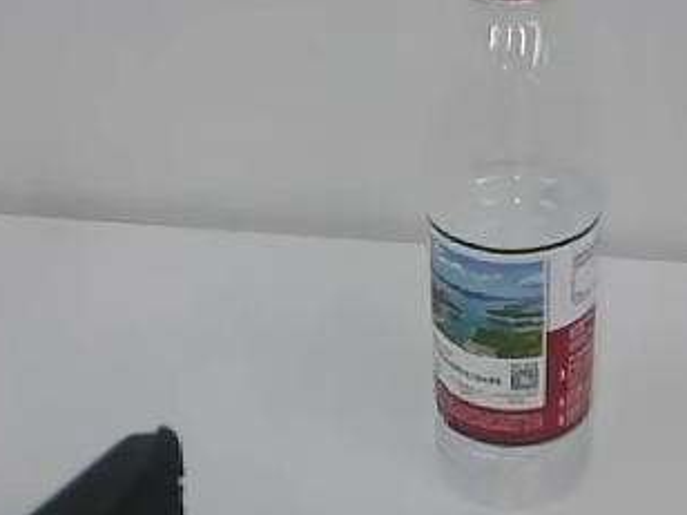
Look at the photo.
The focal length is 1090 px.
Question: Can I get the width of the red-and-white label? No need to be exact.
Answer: 6cm

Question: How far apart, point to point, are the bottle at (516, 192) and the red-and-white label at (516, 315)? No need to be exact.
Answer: 5cm

